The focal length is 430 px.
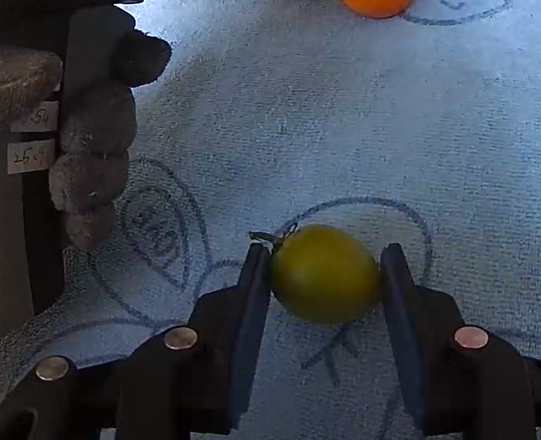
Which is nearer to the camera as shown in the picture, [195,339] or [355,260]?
[195,339]

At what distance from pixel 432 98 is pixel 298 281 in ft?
0.309

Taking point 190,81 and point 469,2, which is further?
point 190,81

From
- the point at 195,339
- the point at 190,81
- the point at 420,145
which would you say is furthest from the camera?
the point at 190,81

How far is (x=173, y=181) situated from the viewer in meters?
0.185

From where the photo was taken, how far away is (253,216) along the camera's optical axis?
164mm

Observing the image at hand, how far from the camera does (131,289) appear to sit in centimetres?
16.9

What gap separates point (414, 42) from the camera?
0.171m

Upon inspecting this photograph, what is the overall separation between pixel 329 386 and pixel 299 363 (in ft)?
0.042

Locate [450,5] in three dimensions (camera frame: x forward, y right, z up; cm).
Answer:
(17.4, 8.5, 10.1)

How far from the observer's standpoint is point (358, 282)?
113mm

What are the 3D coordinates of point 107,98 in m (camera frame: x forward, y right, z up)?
(0.128, -0.053, 0.037)

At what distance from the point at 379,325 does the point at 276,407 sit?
42 millimetres

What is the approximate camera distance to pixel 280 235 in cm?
15.6

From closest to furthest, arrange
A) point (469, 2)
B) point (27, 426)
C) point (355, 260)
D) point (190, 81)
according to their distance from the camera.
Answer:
point (27, 426) → point (355, 260) → point (469, 2) → point (190, 81)

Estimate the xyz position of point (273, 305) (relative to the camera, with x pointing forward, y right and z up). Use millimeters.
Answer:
(144, 1, -29)

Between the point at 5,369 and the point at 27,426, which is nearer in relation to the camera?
the point at 27,426

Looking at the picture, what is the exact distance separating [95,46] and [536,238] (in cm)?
15.6

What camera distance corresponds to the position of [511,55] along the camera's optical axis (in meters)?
0.149

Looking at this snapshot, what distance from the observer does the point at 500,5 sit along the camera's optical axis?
0.162 metres

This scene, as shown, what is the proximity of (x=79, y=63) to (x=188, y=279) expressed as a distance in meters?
0.086

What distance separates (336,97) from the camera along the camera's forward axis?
0.571 ft

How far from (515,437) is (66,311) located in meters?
0.176
